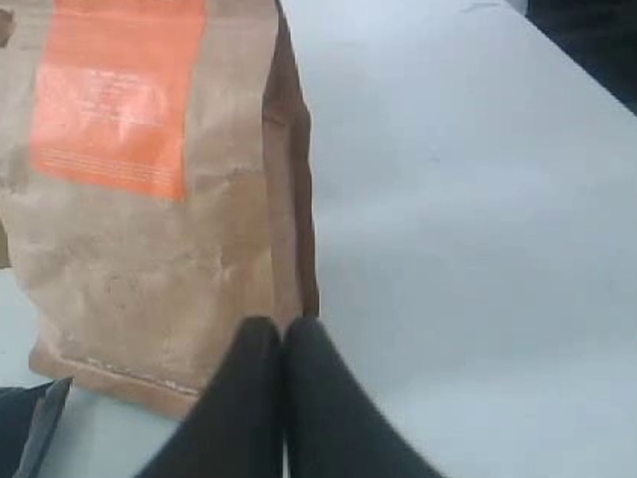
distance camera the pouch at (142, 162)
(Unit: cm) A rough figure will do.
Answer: Roughly 26 cm from the viewpoint.
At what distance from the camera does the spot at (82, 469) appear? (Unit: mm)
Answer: Roughly 325 mm from the viewpoint.
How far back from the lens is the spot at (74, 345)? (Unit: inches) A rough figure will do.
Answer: Its depth is about 13 in.
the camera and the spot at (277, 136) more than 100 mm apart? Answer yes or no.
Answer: Yes
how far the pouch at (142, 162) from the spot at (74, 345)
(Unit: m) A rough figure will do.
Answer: About 0.12 m.
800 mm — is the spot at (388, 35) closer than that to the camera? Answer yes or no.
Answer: Yes
